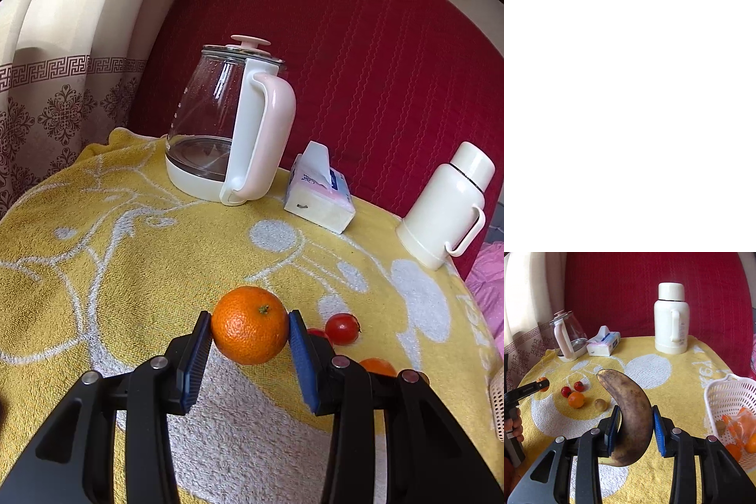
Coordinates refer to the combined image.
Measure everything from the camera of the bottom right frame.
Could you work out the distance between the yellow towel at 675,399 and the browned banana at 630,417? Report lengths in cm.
Approx. 17.1 centimeters
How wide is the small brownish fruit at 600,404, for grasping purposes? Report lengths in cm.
Approx. 2.6 centimeters
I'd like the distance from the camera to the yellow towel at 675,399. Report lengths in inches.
Approx. 9.6 inches
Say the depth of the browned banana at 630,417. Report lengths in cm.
Approx. 10.0 centimeters
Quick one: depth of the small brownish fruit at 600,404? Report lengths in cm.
Approx. 22.8 centimeters
